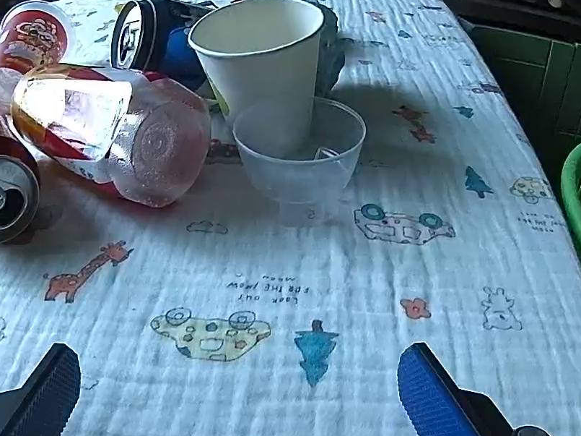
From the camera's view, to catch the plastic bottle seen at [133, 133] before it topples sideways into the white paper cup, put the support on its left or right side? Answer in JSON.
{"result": "right"}

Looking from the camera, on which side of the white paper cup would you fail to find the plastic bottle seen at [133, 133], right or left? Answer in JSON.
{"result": "right"}

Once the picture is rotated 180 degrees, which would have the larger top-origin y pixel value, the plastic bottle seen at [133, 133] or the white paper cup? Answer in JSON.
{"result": "the white paper cup"}

